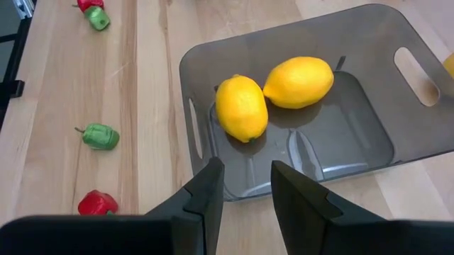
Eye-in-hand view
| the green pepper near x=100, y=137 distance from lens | 25 cm |
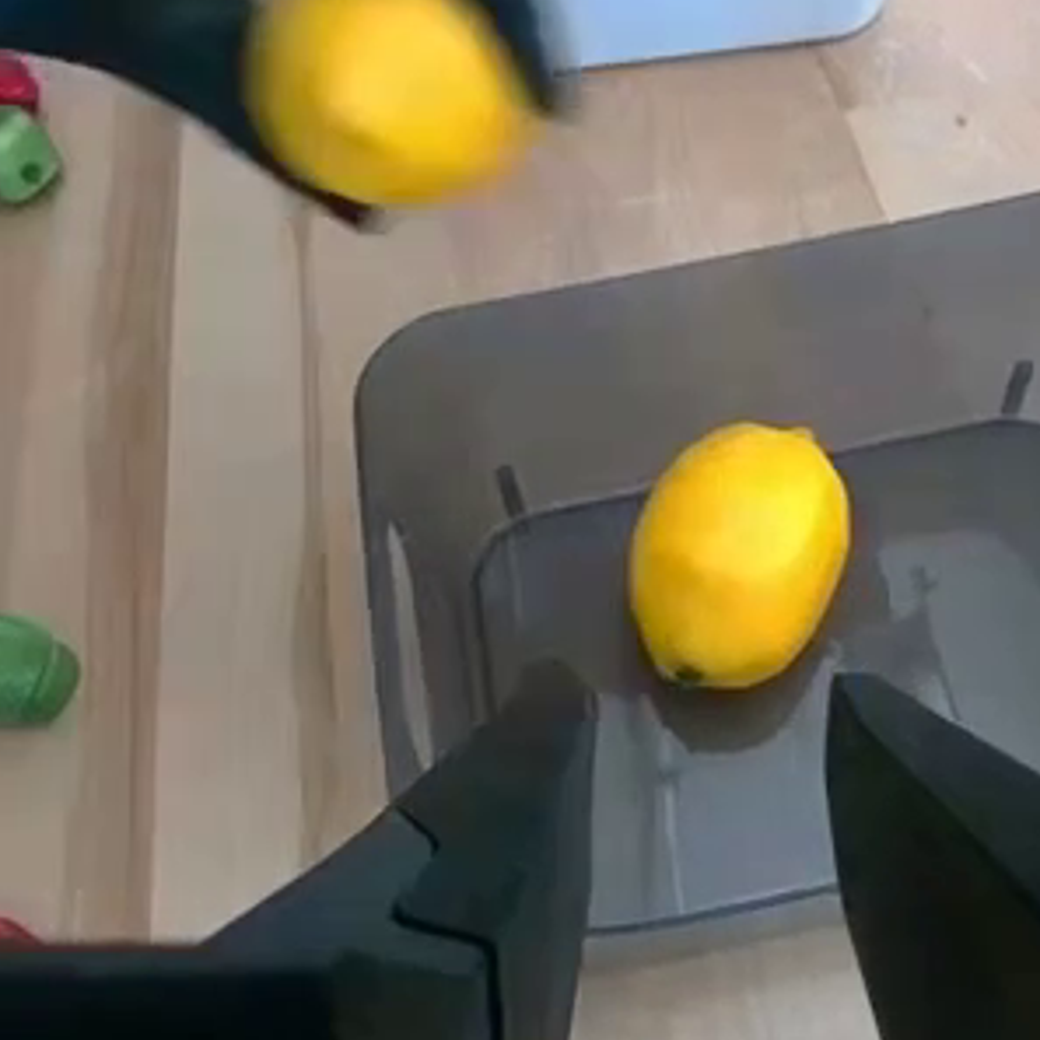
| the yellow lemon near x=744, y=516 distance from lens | 26 cm |
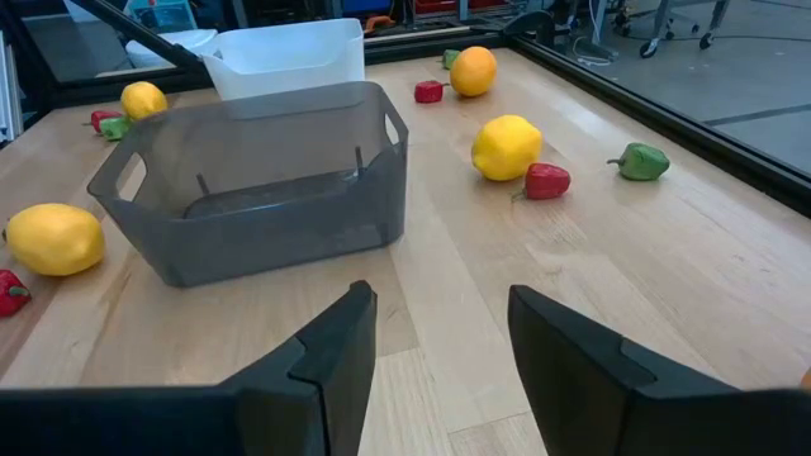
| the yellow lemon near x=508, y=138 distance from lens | 33 cm |
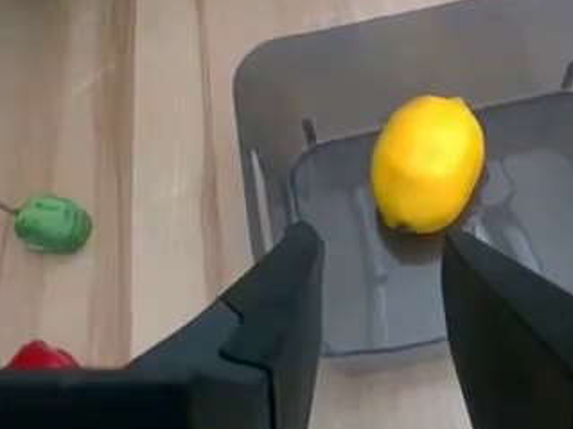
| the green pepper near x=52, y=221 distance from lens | 29 cm |
